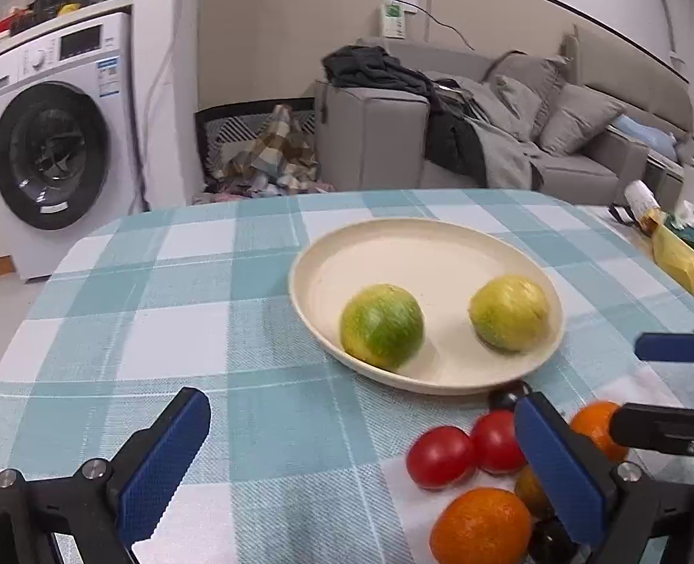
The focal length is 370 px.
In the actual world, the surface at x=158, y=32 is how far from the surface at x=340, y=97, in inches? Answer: 23.6 inches
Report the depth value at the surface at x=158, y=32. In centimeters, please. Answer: 75.4 centimeters
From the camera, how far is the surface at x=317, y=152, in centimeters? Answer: 146.4 centimeters
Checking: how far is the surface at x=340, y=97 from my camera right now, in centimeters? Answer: 101.5 centimeters
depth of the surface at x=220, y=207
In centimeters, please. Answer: 41.1 centimeters
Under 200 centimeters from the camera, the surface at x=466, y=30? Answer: Yes
